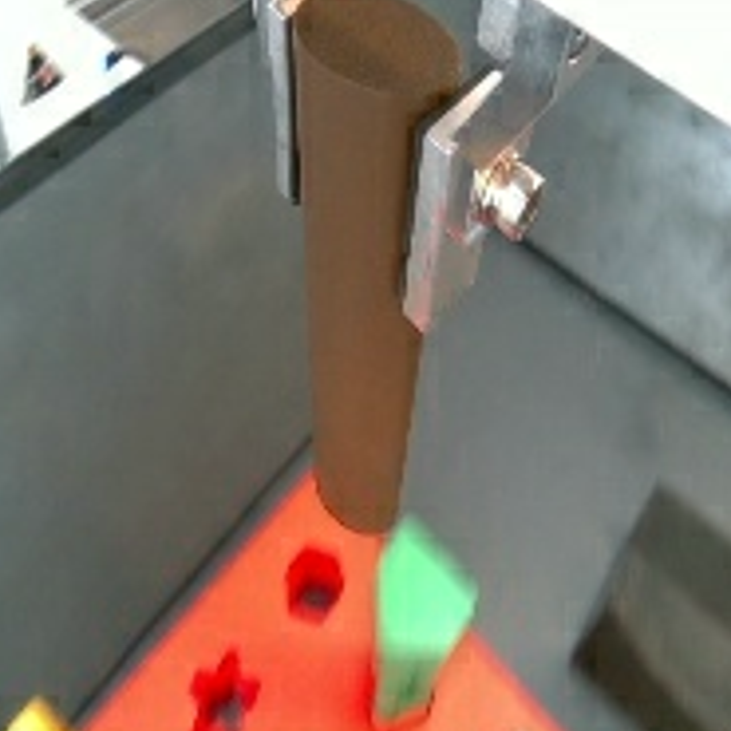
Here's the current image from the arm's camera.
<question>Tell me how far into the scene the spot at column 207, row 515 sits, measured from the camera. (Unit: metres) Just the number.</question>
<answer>0.415</answer>
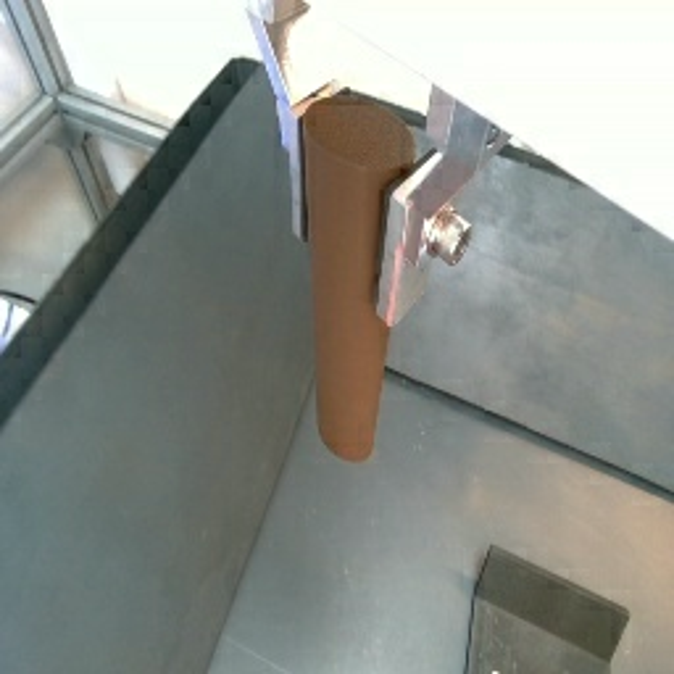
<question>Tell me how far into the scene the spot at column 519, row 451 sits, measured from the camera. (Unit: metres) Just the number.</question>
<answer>0.446</answer>
